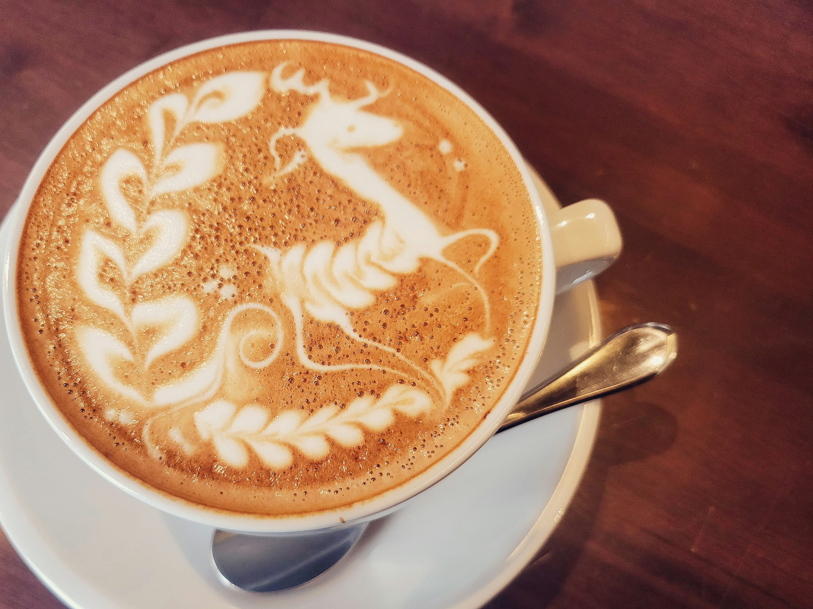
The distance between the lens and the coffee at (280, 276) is 11 cm.
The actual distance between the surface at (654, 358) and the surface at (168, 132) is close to 12 cm.
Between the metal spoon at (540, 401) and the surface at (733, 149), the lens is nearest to the metal spoon at (540, 401).
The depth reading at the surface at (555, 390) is 13 cm.
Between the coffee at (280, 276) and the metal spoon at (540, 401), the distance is 6 cm.
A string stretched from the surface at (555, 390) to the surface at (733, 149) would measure 9 cm.
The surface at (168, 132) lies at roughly 12 cm from the camera.
